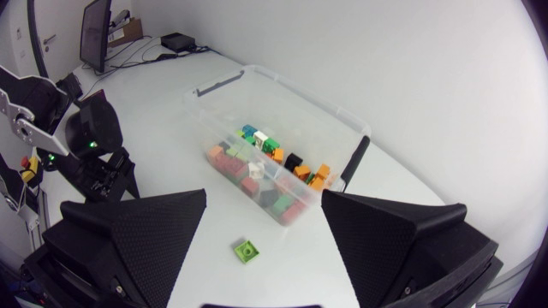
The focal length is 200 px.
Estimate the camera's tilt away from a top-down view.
41 deg.
